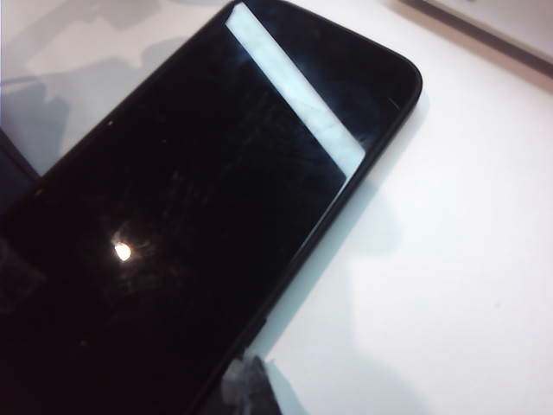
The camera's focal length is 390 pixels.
Query: With 7.5cm more along my pointing direction, would I still be short of the black phone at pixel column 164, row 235?
Result: No
Query: As the gripper's camera sees it, which way, up or down, to aim at the black phone?
Result: up
Query: Relative to where the hand is now, is the black phone left or right?
Result: left
